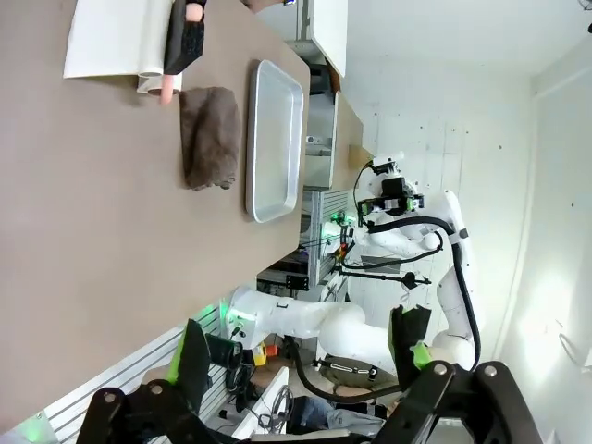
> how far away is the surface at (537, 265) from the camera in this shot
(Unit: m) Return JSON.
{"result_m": 2.982}
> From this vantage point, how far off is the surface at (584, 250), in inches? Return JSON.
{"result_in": 79.5}
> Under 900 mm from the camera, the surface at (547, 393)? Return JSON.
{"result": false}
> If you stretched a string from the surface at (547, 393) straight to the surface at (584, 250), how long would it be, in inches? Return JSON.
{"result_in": 49.5}
